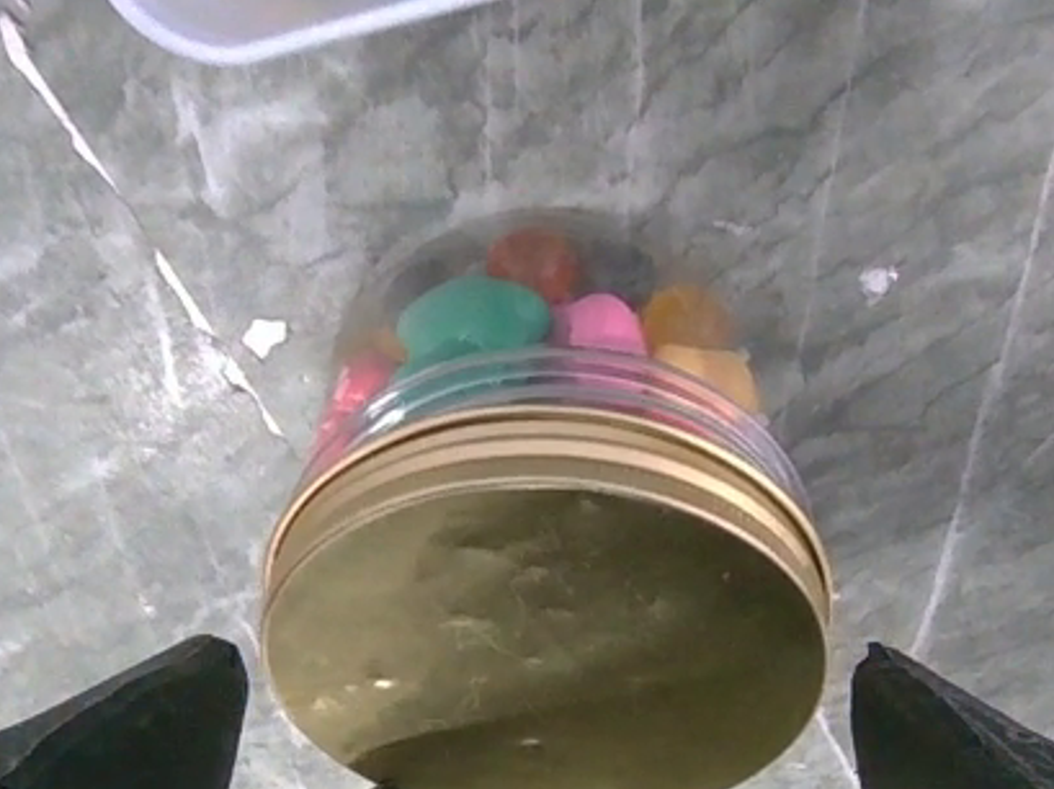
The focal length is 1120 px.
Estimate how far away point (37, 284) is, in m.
0.19
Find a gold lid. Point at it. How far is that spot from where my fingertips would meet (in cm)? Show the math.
Where the fingertips would meet: pixel (541, 661), depth: about 14.9 cm
Gold lid: pixel (547, 589), depth: about 14.5 cm
Ahead = object depth - fingertip depth = 14.5 - 14.9 = -0.4 cm
Right of the fingertips: about 0.1 cm
Down from the fingertips: about -1.0 cm
Total distance = sqrt(ahead^2 + right^2 + down^2) = sqrt((-0.4)^2 + 0.1^2 + (-1.0)^2) = 1.1 cm
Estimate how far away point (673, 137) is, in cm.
18.3
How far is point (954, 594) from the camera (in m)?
0.26
